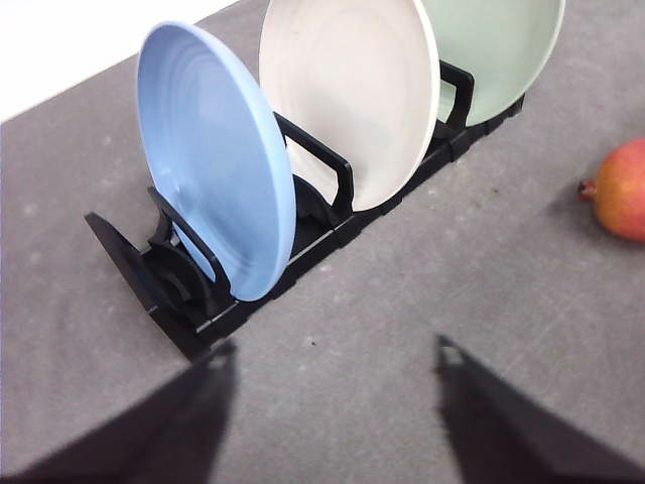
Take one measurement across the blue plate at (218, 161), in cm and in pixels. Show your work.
Real size: about 18.4 cm
Edges: (172, 22), (262, 294)
Size in pixels = sqrt((262 - 172)^2 + (294 - 22)^2) = 287 px
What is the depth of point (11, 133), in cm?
58.0
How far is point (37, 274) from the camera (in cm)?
43.3
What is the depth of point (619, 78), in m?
0.493
